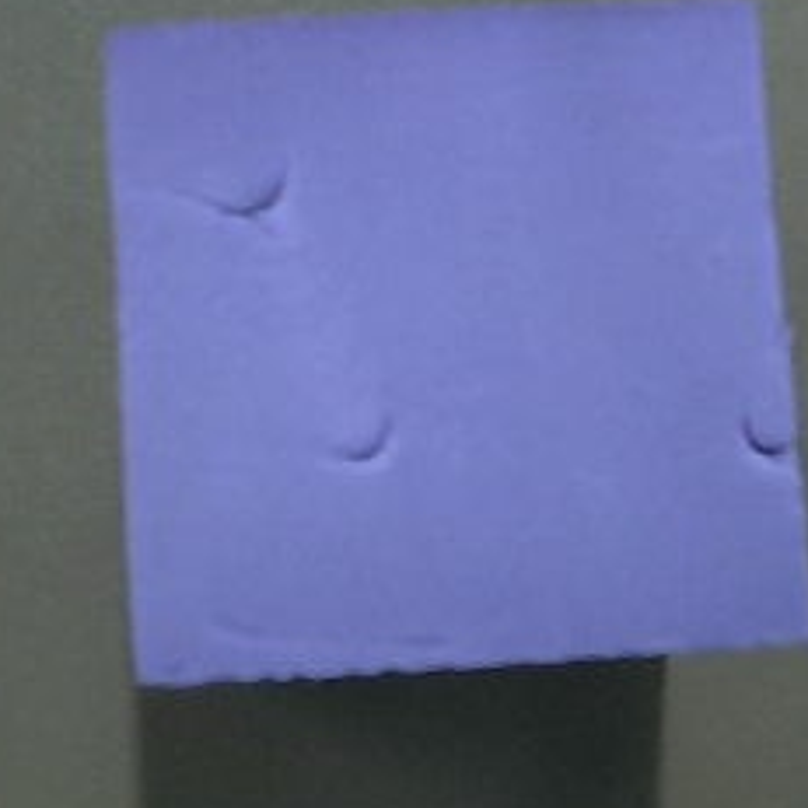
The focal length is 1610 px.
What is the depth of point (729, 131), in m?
0.15
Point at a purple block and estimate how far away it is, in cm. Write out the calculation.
Position in the image: (452, 330)
Endpoints: (121, 359), (784, 318)
Span in the image = √((784 − 121)² + (359 − 318)²) = 664 px
True span ≈ 6.1 cm
Depth = focal length × true span / span in the image = 1610 × 6.1 / 664 = 14.8 cm
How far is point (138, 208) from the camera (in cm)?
14.8
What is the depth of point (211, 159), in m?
0.15
